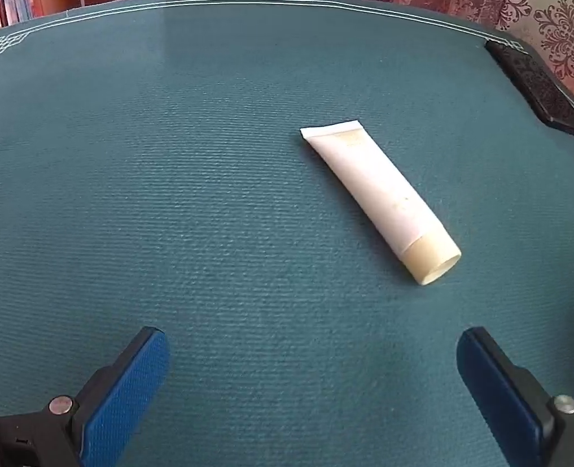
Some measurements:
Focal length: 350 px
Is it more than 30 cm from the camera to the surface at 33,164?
no
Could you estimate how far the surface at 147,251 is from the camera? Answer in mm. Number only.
143
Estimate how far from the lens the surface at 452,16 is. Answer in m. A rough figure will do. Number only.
0.39
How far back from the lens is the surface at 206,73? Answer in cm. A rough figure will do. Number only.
22
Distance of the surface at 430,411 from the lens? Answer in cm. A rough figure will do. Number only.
11
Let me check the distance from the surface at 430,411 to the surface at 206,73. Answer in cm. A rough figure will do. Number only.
24
